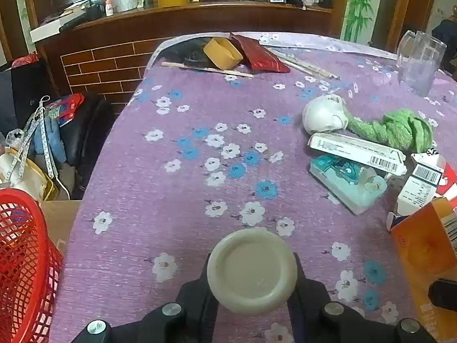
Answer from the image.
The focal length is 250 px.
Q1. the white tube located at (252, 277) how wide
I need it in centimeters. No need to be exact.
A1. 3 cm

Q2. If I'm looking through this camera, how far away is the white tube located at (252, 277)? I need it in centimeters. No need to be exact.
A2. 8 cm

